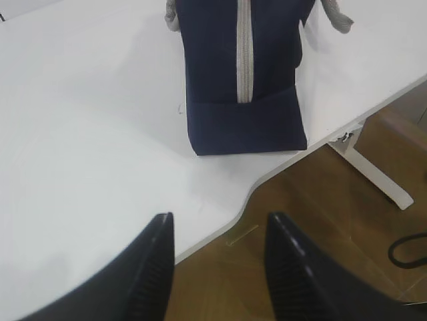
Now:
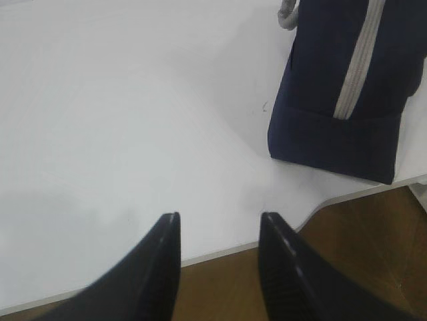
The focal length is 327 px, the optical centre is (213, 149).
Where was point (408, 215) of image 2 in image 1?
[339, 171]
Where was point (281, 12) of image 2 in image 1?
[167, 16]
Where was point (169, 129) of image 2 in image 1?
[89, 157]
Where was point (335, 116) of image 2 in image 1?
[239, 101]
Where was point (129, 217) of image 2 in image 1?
[68, 260]
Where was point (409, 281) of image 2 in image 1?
[357, 230]
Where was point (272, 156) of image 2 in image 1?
[198, 154]
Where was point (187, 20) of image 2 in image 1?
[80, 44]
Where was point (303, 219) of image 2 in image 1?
[242, 203]
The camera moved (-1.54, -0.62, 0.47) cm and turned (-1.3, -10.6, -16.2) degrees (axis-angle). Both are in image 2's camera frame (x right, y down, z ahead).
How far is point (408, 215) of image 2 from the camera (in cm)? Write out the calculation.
Match in image 1: (339, 171)
Lens distortion: small
Corrected for the turn = (339, 171) rotated by (1.3, 10.6, 16.2) degrees = (402, 212)
Parallax in x = 402 - 408 = -6 px, too small to triangulate
Depth by eye ~ 114.5 cm
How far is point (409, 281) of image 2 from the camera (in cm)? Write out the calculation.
Match in image 1: (357, 230)
Lens distortion: small
Corrected for the turn = (357, 230) rotated by (1.3, 10.6, 16.2) degrees = (403, 279)
Parallax in x = 403 - 409 = -6 px, too small to triangulate
Depth by eye ~ 101.8 cm
